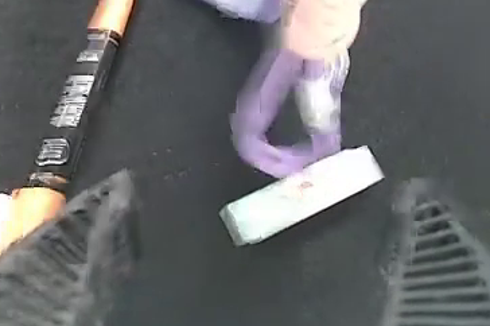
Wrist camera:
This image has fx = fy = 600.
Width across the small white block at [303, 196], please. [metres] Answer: ~0.017 m
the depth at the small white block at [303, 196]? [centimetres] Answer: ~23.7 cm
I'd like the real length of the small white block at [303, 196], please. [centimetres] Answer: ~6.8 cm
